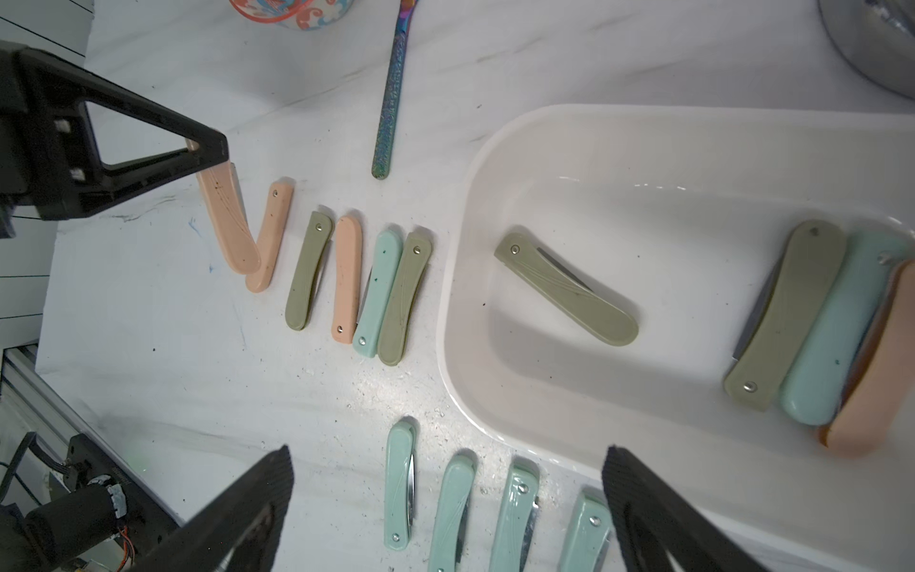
Question: Closer to the TCP: the peach fruit knife at (228, 223) or the loose olive fruit knife at (567, 290)?
Answer: The loose olive fruit knife

